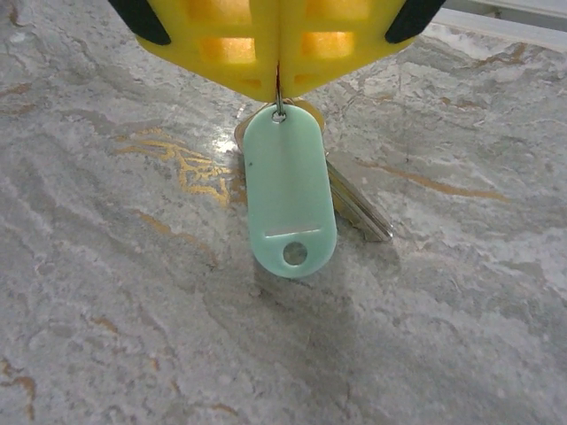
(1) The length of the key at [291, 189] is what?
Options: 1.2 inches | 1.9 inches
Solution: 1.9 inches
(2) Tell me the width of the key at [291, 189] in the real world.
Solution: 0.9 inches
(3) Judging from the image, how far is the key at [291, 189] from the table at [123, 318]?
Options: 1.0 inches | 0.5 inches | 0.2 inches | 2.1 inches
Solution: 2.1 inches
